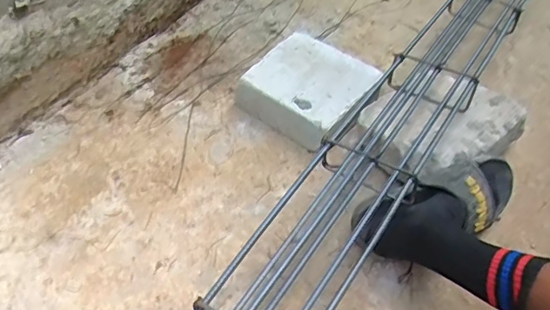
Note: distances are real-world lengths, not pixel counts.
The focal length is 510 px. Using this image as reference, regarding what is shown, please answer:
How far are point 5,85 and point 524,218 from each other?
905 millimetres

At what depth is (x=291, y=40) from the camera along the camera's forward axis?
1055 mm

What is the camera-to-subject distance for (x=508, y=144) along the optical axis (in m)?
0.876

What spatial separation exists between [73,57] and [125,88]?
0.403 feet

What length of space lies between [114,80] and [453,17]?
0.795m

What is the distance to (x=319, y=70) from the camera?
989 millimetres

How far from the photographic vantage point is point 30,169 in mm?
893

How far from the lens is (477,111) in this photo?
3.031 ft

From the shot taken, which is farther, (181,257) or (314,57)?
(314,57)

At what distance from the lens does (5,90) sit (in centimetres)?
85.7

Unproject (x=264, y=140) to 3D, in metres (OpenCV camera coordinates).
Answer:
(-0.020, -0.027, 0.951)

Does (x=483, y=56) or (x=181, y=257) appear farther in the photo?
(x=483, y=56)

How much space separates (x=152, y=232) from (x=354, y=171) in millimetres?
335

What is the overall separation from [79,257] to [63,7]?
1.481 feet

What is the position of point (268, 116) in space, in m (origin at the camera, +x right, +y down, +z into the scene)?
(-0.012, -0.072, 0.952)

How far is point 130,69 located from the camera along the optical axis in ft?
3.565

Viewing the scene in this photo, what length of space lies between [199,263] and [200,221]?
0.078 m

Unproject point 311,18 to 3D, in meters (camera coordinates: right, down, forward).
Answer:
(0.097, -0.357, 1.336)

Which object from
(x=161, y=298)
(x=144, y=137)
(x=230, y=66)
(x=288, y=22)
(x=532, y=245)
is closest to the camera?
(x=161, y=298)

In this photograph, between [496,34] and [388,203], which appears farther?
[496,34]

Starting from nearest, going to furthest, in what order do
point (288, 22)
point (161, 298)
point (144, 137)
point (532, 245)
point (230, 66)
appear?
point (161, 298)
point (532, 245)
point (144, 137)
point (230, 66)
point (288, 22)

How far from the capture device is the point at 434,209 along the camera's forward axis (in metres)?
0.719

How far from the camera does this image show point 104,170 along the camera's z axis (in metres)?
0.909
